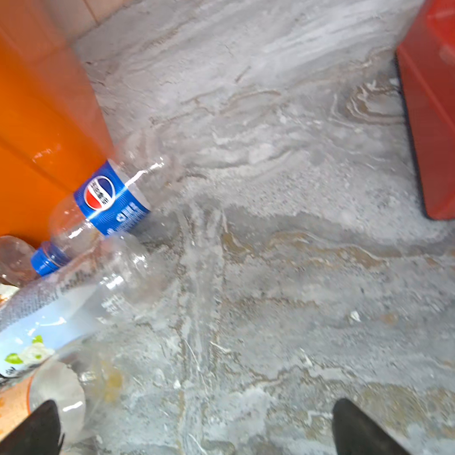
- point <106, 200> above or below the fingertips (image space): above
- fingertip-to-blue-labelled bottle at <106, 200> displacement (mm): left by 68, up by 18, forward by 165
